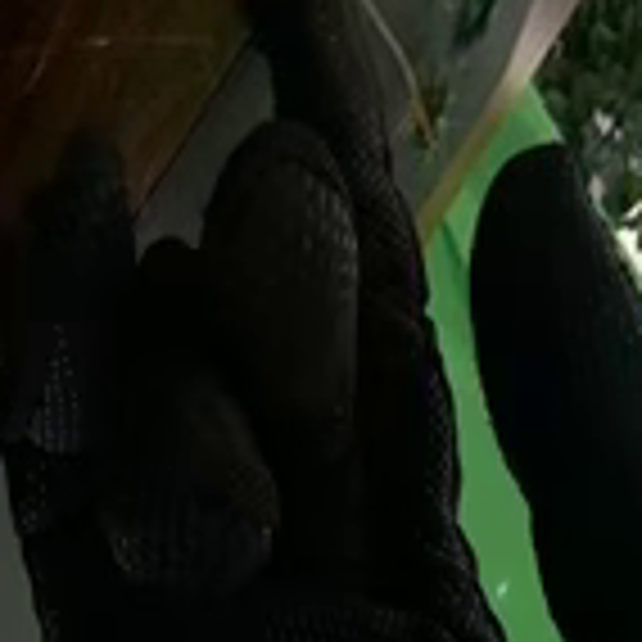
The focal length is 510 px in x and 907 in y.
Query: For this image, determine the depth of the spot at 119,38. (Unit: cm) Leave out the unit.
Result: 8.7
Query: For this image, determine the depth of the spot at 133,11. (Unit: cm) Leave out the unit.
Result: 8.7
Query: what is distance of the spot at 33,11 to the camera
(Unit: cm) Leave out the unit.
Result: 7.0
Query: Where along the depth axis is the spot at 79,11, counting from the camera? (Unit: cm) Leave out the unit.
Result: 7.7
